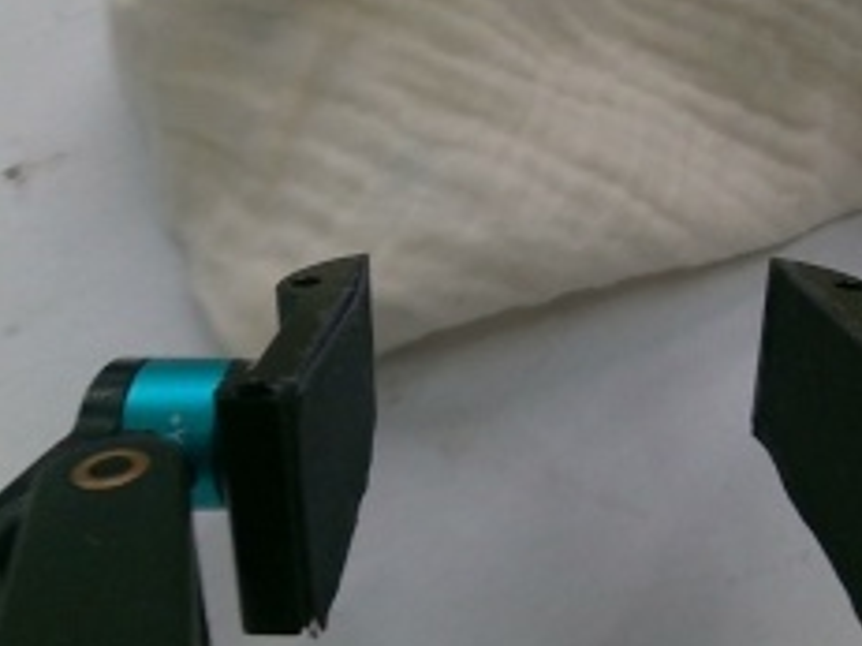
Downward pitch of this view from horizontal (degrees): 57
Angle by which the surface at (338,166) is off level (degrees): 35
